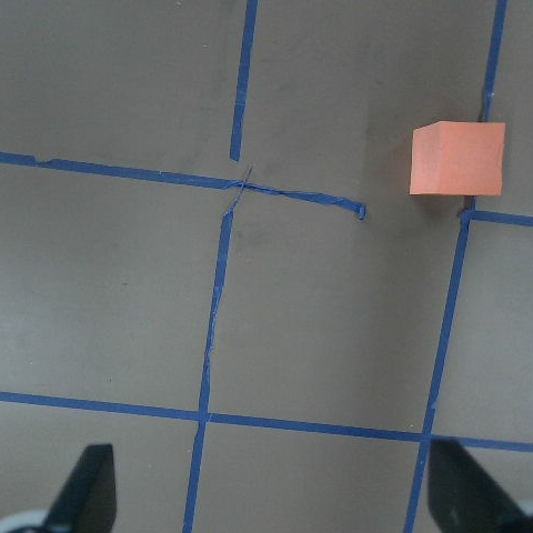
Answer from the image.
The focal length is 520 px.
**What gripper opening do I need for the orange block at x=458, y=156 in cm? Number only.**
7.8

